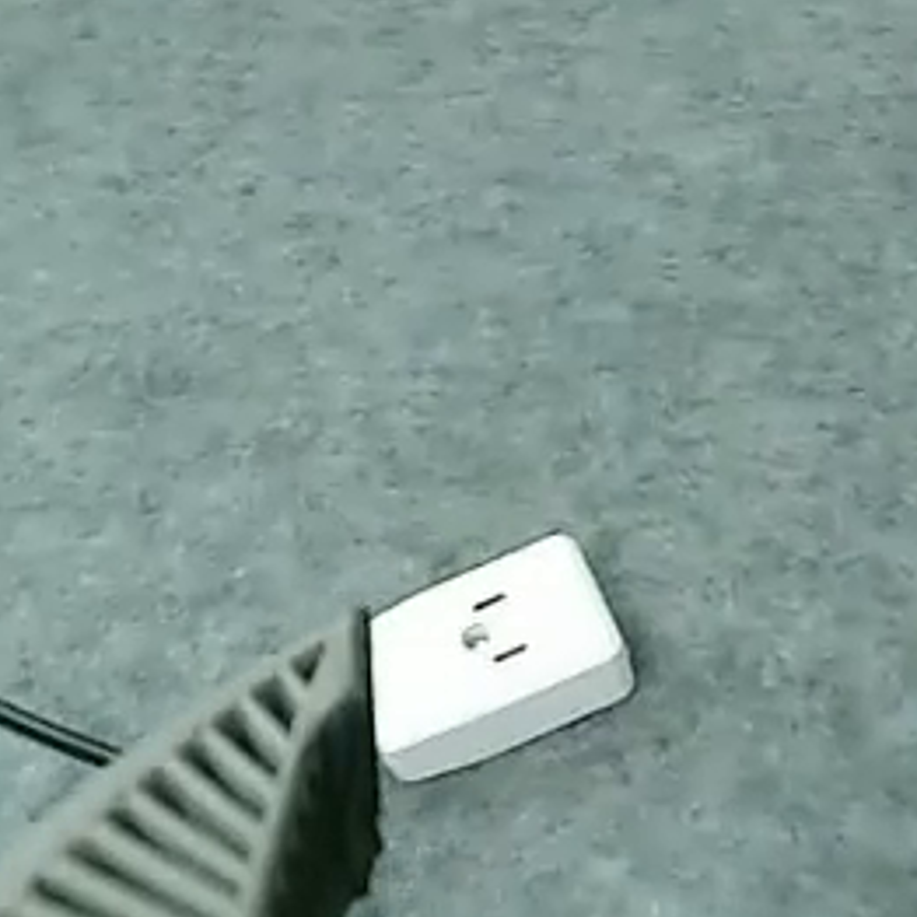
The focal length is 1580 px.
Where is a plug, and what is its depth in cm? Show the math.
Location: (505, 652)
Endpoints: (451, 582), (521, 742)
Apparent size = sqrt((521 - 451)^2 + (742 - 582)^2) = 175 px
Physical size: about 3.2 cm
Distance from the camera = focal length * physical size / apparent size = 1580 * 3.2 / 175 = 28.9 cm
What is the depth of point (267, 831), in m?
0.096
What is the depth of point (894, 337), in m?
0.354
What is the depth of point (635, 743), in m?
0.299
